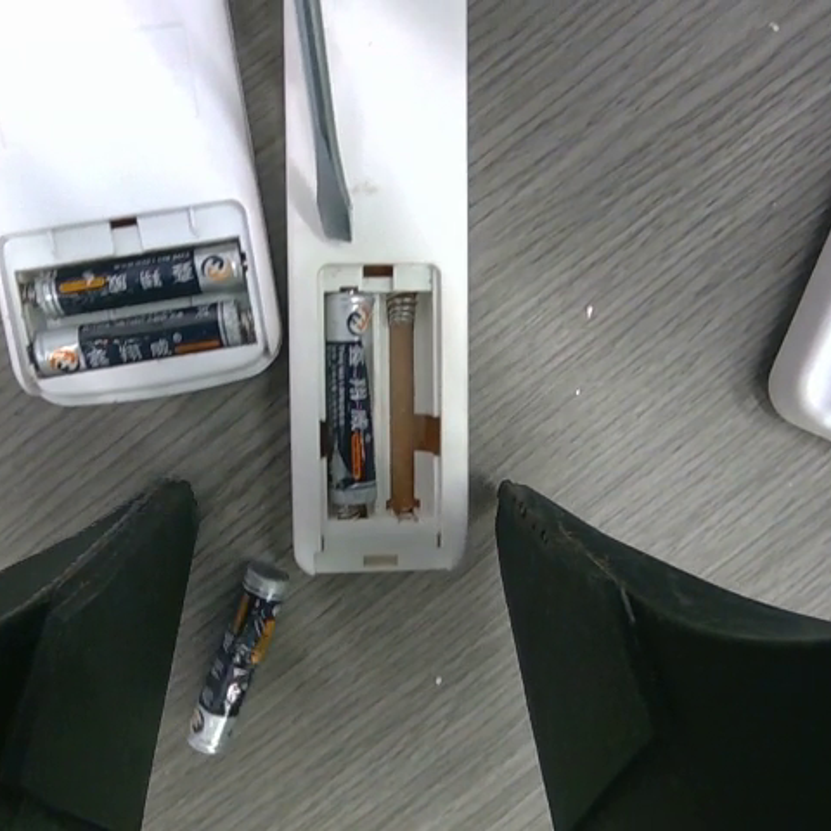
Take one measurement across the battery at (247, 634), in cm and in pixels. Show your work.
Physical span: about 4.6 cm
Opposite edges: (203, 752), (273, 566)
Span in the image = sqrt((273 - 203)^2 + (752 - 566)^2) = 199 px
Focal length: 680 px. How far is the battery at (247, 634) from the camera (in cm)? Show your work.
Distance from the camera = focal length * physical span / span in the image = 680 * 4.6 / 199 = 15.7 cm
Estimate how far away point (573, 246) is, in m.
0.154
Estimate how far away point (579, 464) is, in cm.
15.8
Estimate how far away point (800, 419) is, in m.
0.150
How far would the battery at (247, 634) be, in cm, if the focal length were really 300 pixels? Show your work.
Distance from the camera = focal length * physical span / span in the image = 300 * 4.6 / 199 = 6.9 cm
